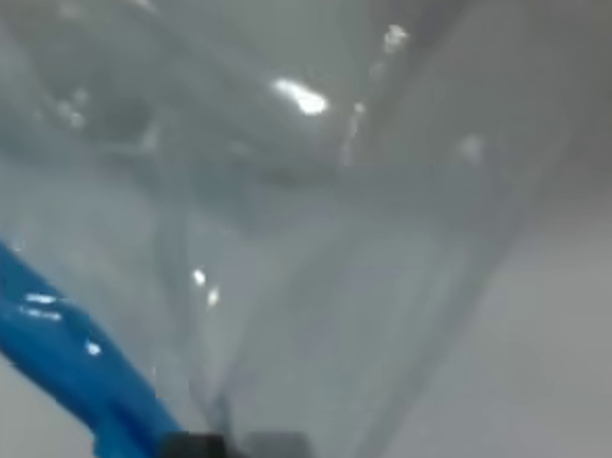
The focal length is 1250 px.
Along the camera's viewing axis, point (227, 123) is 152 millimetres out.
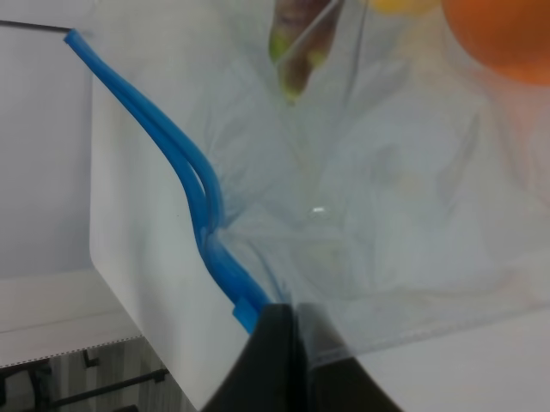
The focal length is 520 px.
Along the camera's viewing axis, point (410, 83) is 283 millimetres out.
